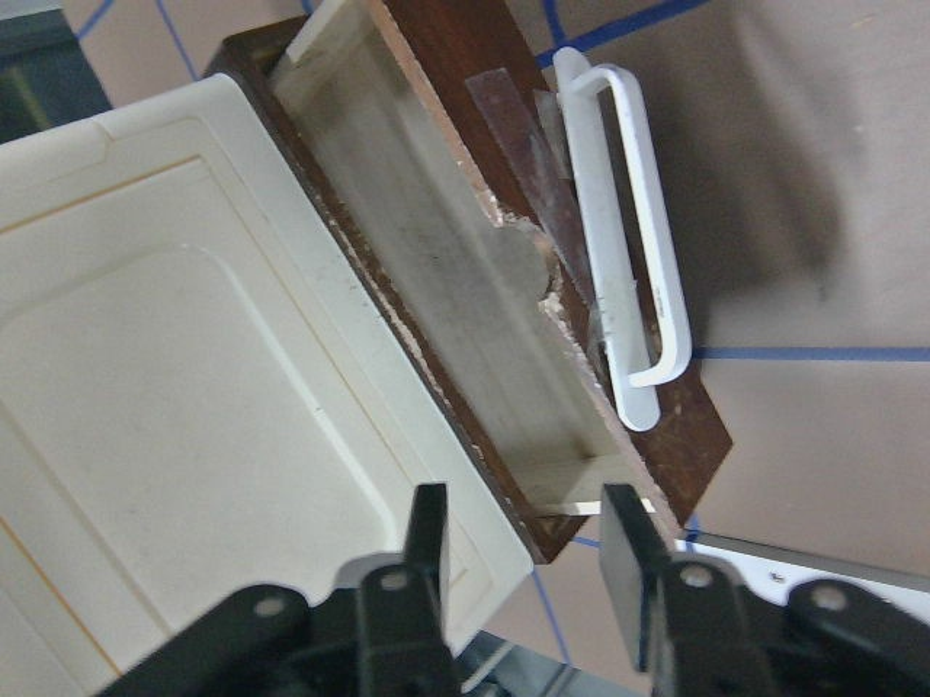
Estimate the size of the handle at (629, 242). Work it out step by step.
Real size ≈ 16.0 cm
Edges: (597, 65), (656, 384)
Size in pixels = √((656 - 597)² + (384 - 65)²) = 324 px
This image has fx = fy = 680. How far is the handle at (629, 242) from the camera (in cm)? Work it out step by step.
Depth = focal length · real size / size in pixels = 680 · 16.0 / 324 = 33.6 cm
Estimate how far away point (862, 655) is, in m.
0.096
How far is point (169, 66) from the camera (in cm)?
77.6
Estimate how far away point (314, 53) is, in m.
0.359
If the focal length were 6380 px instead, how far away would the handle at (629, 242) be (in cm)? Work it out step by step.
Depth = focal length · real size / size in pixels = 6380 · 16.0 / 324 = 315.1 cm
